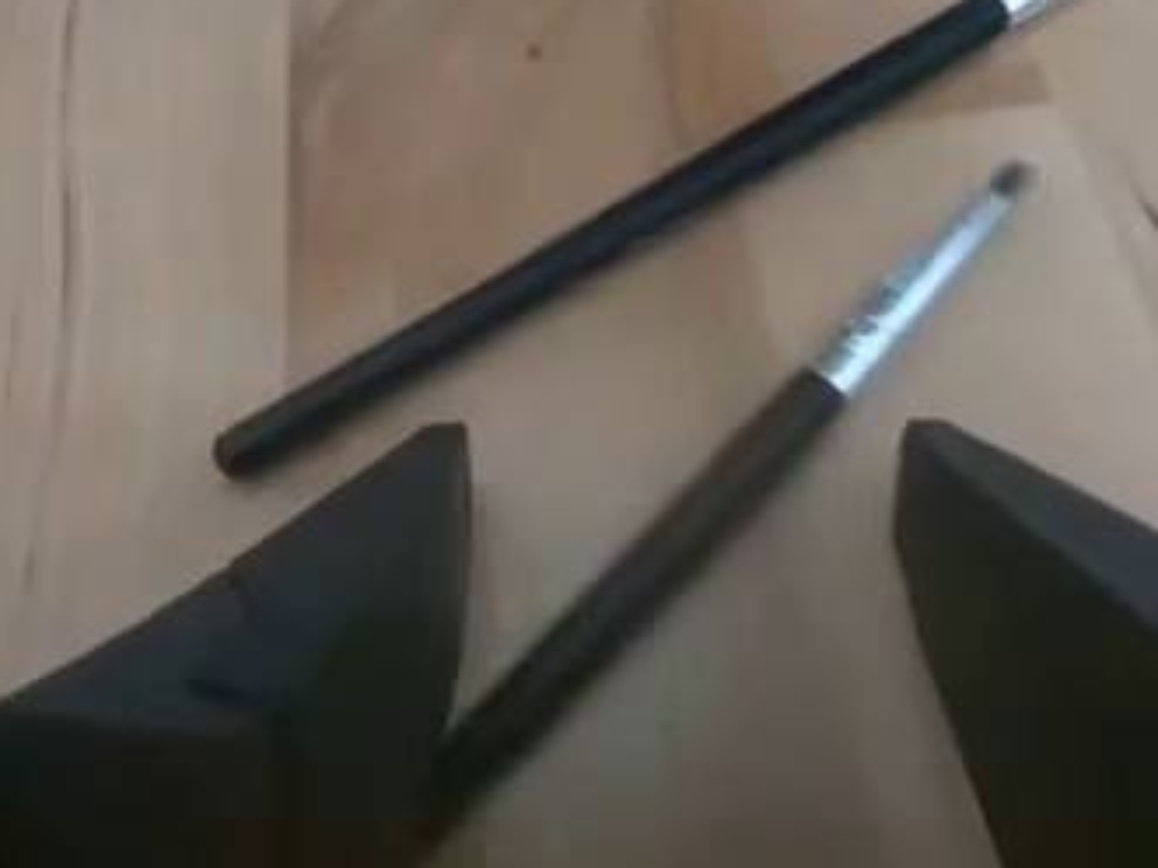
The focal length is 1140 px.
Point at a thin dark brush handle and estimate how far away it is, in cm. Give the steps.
Pixel: (827, 110)
Endpoints: (218, 464), (1002, 8)
Size in the image = sqrt((1002 - 218)**2 + (464 - 8)**2) = 907 px
True size ~ 10.3 cm
Depth = focal length * true size / size in the image = 1140 * 10.3 / 907 = 12.9 cm
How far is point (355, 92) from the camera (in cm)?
13.9
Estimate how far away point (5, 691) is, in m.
0.104
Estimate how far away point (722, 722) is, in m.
0.100
